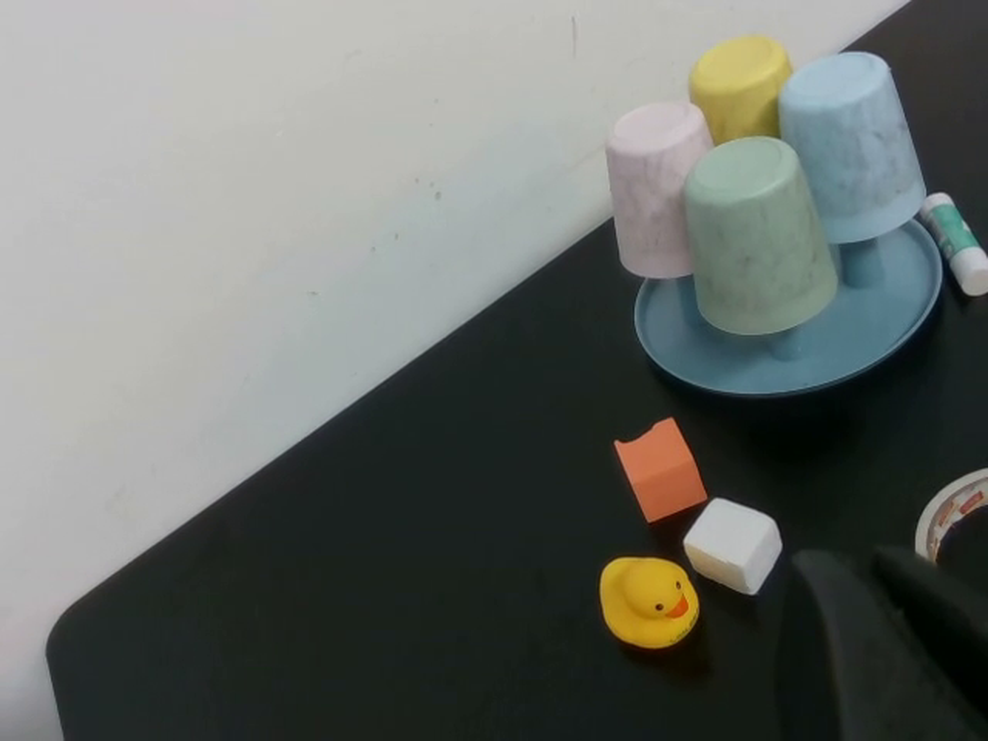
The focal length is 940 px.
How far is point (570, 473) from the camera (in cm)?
55.2
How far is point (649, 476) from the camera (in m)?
0.480
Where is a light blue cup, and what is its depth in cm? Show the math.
Location: (842, 116)
Edge pixels: (821, 59), (879, 233)
Apparent size = sqrt((879 - 821)^2 + (233 - 59)^2) = 183 px
Real size: about 9.9 cm
Depth = focal length * real size / apparent size = 940 * 9.9 / 183 = 50.9 cm
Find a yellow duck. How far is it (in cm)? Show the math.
Location: (650, 602)
Edge pixels: (601, 602), (698, 602)
Apparent size = 698 - 601 = 97 px
Real size: about 4.6 cm
Depth = focal length * real size / apparent size = 940 * 4.6 / 97 = 44.6 cm
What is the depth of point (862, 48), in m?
0.792
